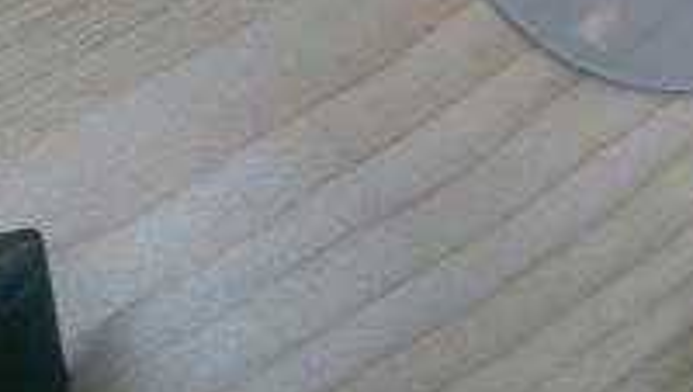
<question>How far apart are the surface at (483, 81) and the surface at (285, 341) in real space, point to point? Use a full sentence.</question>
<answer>The direct distance between the surface at (483, 81) and the surface at (285, 341) works out to 5.0cm.</answer>
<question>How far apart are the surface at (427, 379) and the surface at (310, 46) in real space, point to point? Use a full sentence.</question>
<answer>The direct distance between the surface at (427, 379) and the surface at (310, 46) works out to 5.5cm.</answer>
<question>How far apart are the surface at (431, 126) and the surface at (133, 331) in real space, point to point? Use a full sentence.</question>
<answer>The direct distance between the surface at (431, 126) and the surface at (133, 331) works out to 5.1cm.</answer>
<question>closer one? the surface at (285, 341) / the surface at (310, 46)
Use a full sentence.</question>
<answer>Of the surface at (285, 341) and the surface at (310, 46), nearest the camera position is the surface at (285, 341).</answer>
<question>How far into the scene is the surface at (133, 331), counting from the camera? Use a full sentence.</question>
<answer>The camera is separated from the surface at (133, 331) by 9.9cm.</answer>
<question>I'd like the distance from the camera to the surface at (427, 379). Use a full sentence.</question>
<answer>The distance between the lens and the surface at (427, 379) is 9.5cm.</answer>
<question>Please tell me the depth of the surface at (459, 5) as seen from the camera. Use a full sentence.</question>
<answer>Along the camera's viewing axis, the surface at (459, 5) is 12.2cm out.</answer>
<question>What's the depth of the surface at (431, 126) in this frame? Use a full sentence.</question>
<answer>In camera coordinates, the surface at (431, 126) has a depth of 11.2cm.</answer>
